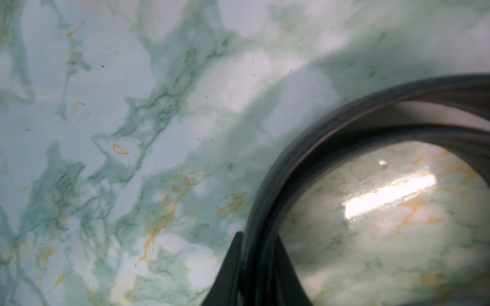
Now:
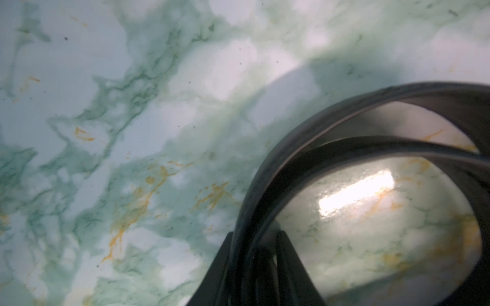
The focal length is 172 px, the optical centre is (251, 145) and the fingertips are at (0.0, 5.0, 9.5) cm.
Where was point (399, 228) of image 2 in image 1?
[439, 245]
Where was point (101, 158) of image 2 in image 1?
[134, 170]
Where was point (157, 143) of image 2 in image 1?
[180, 156]
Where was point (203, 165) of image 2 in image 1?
[222, 176]
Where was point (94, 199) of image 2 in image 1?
[130, 206]
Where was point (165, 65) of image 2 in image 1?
[184, 82]
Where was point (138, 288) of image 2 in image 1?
[169, 288]
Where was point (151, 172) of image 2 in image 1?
[176, 182]
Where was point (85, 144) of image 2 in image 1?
[121, 157]
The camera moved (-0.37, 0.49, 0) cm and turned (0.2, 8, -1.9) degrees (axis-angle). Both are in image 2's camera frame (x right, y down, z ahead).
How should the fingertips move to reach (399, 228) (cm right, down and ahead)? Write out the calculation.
Match in image 1: (439, 245)
Lens distortion: small
Corrected for the turn = (439, 245) rotated by (-0.2, -8, 1.9) degrees = (390, 238)
Parallax in y = 238 - 228 = 10 px
Pixels from centre = 238 - 145 = 93 px
Depth = (focal length * move down - pixels from centre * move ahead) / parallax = (172 * 0.49 - 93 * 0) / 10 = (84.28 - 0) / 10 = 84.28 / 10 = 8.4 cm
Right of the camera: about 7.2 cm
Down from the camera: about 3.8 cm
From the fingertips = (right, down, depth) - fingertips = (7.2, 3.8, 8.4) - (0.0, 5.0, 9.5) = (7.2, -1.2, -1.1) cm
Would closing now pinch that exact spot? no
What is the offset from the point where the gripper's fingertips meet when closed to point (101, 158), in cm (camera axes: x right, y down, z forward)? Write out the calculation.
Match in image 1: (134, 170)
Lens distortion: small, but non-square pixels can throw off triangulation
Estimated depth: about 9.2 cm
Right of the camera = (x - centre x) * depth / focal length = (101 - 251) * 9.2 / 172 = -8.0 cm
Down from the camera = (y - centre y) * depth / focal length = (158 - 145) * 9.2 / 172 = 0.7 cm
From the fingertips = (right, down, depth) - fingertips = (-8.0, 0.7, 9.2) - (0.0, 5.0, 9.5) = (-8.0, -4.3, -0.3) cm
Would closing now pinch that exact spot? no
